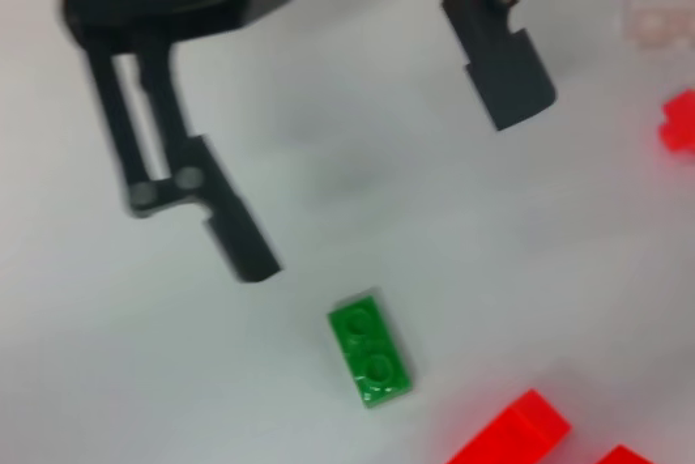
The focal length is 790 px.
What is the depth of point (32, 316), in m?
0.279
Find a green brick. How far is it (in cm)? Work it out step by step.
Position in the image: (371, 350)
Opposite edges: (349, 301), (391, 399)
Size in pixels = sqrt((391 - 349)^2 + (399 - 301)^2) = 107 px
Physical size ≈ 3.3 cm
Depth = focal length * physical size / size in pixels = 790 * 3.3 / 107 = 24.4 cm
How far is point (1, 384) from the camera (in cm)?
27.4
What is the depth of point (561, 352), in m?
0.241
